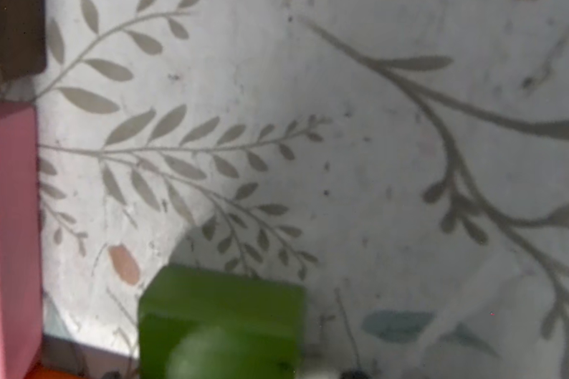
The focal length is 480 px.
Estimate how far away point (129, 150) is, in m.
0.100
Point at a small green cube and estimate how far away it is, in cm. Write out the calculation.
Location: (218, 324)
Edges: (139, 359), (295, 374)
Apparent size = sqrt((295 - 139)^2 + (374 - 359)^2) = 157 px
True size ≈ 3.0 cm
Depth = focal length * true size / apparent size = 480 * 3.0 / 157 = 9.2 cm
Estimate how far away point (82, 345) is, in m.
0.116
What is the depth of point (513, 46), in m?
0.077
